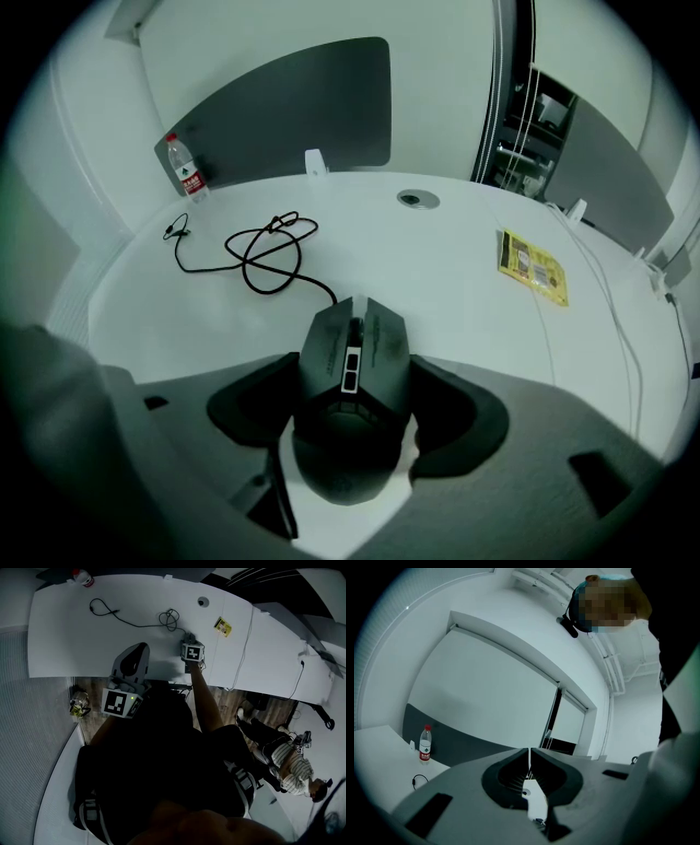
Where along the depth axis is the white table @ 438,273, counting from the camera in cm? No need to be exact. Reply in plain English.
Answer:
Along the camera's viewing axis, the white table @ 438,273 is 14 cm out.
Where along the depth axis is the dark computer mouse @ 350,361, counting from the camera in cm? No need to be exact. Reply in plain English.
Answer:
Along the camera's viewing axis, the dark computer mouse @ 350,361 is 9 cm out.
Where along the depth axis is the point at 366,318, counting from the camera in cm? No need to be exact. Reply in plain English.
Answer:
Along the camera's viewing axis, the point at 366,318 is 11 cm out.
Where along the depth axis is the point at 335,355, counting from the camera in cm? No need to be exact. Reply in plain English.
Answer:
Along the camera's viewing axis, the point at 335,355 is 9 cm out.
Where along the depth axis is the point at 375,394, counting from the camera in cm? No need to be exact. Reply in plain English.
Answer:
Along the camera's viewing axis, the point at 375,394 is 7 cm out.
